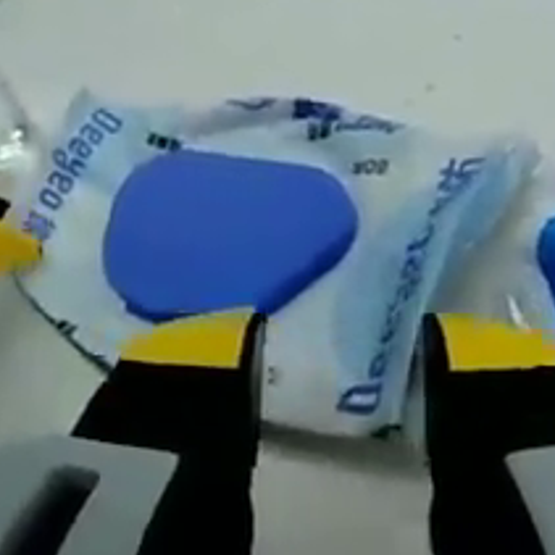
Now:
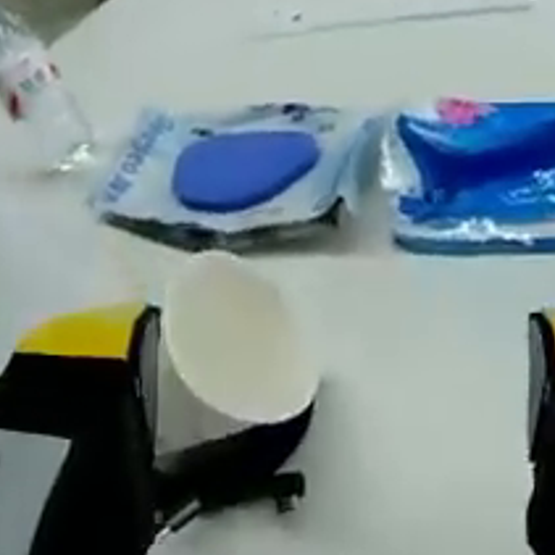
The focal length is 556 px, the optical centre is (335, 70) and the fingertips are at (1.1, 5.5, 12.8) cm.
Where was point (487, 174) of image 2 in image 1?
out of view
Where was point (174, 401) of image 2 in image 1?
out of view
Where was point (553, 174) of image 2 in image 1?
out of view
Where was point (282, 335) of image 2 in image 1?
out of view
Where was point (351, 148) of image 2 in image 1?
[424, 233]
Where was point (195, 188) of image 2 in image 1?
[140, 268]
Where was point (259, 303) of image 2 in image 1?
out of view
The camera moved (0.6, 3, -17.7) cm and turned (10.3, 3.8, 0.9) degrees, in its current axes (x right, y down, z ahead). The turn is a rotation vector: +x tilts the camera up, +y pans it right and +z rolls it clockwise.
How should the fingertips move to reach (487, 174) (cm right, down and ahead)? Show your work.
In image 1: out of view, so can't triangulate
Depth by eye ~ 26.6 cm
Right of the camera ~ 7.6 cm
Down from the camera ~ 5.2 cm
Offset = (right, down, depth) - fingertips = (7.6, 5.2, 26.6) - (1.1, 5.5, 12.8) = (6.5, -0.3, 13.8) cm
Between the fingers? no
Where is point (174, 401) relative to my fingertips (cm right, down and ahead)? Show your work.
In image 1: out of view, so can't triangulate
Depth by eye ~ 14.9 cm
Right of the camera ~ -5.1 cm
Down from the camera ~ 10.5 cm
Offset = (right, down, depth) - fingertips = (-5.1, 10.5, 14.9) - (1.1, 5.5, 12.8) = (-6.2, 5.0, 2.1) cm
Between the fingers? no
